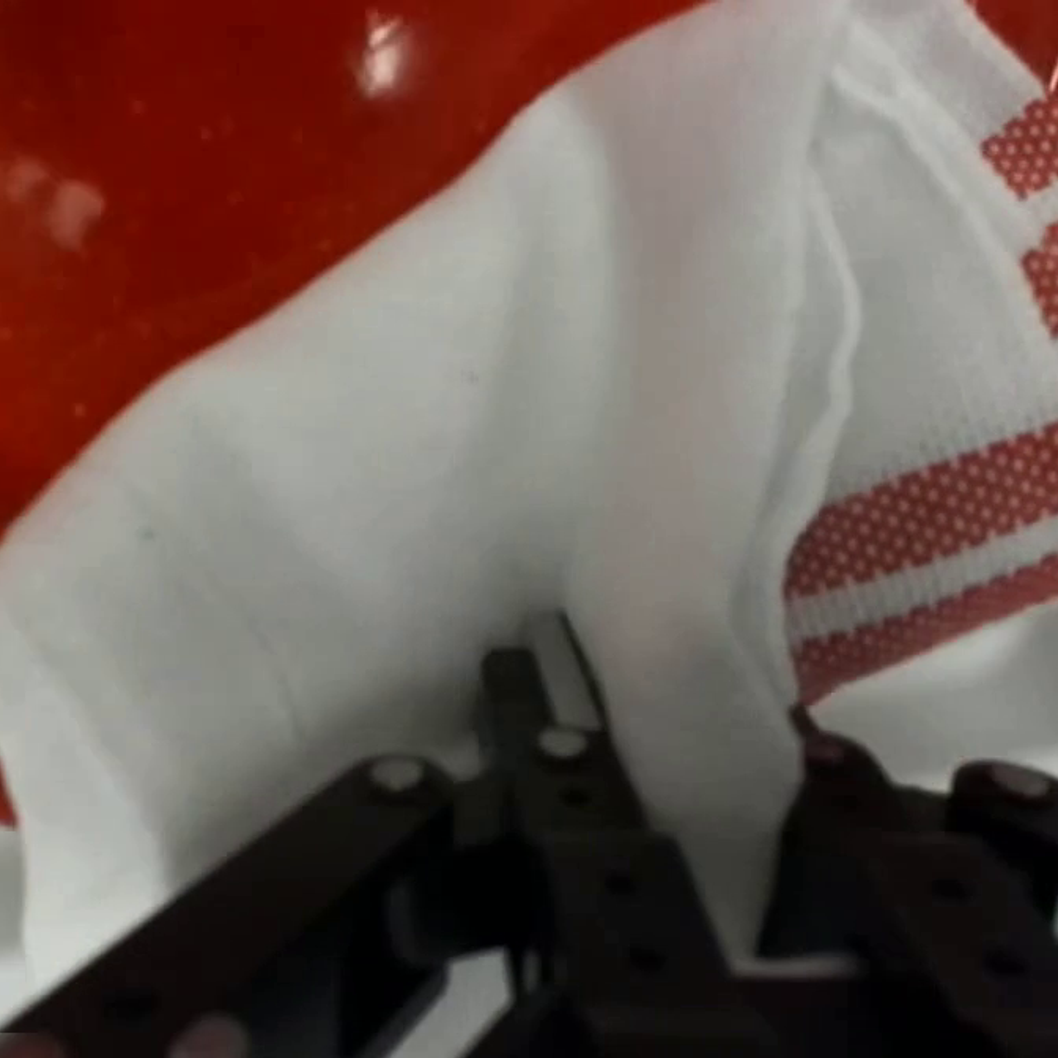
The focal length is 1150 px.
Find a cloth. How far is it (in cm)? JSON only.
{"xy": [728, 391], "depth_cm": 13.7}
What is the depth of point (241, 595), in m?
0.148
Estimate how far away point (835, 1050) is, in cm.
8.8
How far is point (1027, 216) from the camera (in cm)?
14.8
